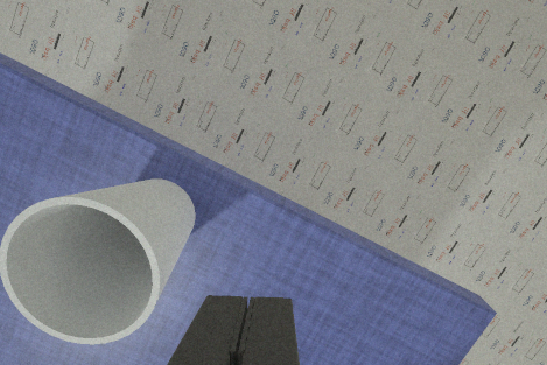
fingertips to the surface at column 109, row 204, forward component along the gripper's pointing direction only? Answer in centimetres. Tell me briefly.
Approximately 5.8 cm.
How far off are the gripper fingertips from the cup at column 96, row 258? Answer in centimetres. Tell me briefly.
My estimate: 14.6 cm.
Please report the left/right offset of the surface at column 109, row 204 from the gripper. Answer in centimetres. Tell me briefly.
Just about 6.2 cm to the left.
